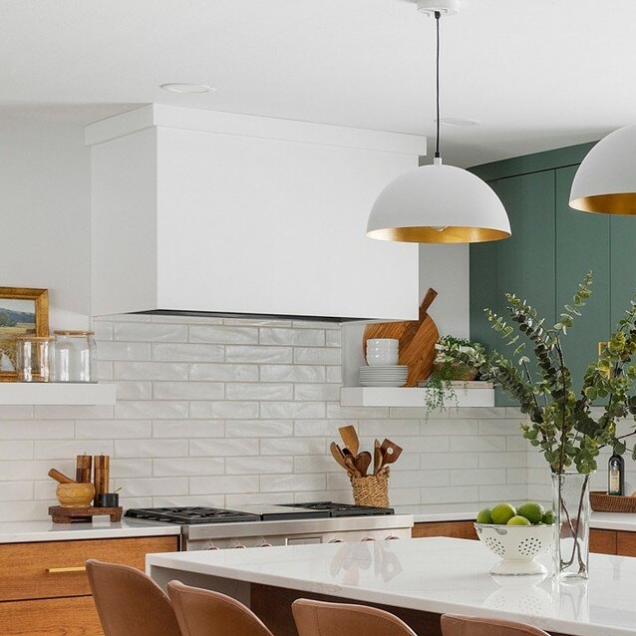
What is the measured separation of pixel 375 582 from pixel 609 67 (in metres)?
2.26

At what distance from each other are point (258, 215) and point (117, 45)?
1.28 m

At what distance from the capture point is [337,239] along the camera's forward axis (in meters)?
6.09

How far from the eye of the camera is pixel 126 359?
6.11 meters

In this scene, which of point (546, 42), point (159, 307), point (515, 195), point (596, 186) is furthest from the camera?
point (515, 195)

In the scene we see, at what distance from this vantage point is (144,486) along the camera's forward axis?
20.0 feet

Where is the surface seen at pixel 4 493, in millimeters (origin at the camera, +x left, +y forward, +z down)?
(1220, 5812, 688)

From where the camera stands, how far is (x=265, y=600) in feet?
14.7

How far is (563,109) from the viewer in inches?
224

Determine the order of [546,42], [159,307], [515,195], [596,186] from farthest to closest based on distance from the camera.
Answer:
[515,195] > [159,307] > [546,42] > [596,186]

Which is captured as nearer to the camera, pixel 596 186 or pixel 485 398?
pixel 596 186

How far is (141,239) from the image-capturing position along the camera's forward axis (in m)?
5.74

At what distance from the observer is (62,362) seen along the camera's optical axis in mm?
5821

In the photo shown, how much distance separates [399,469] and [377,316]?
3.02 ft

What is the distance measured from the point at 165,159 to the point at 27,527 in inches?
58.2

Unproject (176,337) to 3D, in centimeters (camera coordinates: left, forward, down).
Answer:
(59, 624, 8)

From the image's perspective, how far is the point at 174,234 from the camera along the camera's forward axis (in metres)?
5.69

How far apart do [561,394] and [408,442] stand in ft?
11.2

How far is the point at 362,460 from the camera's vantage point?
642cm

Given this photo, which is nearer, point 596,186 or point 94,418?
point 596,186

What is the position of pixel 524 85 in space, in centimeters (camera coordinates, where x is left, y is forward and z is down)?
(-73, 528, -82)

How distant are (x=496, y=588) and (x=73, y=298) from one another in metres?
3.09

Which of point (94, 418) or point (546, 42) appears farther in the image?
point (94, 418)
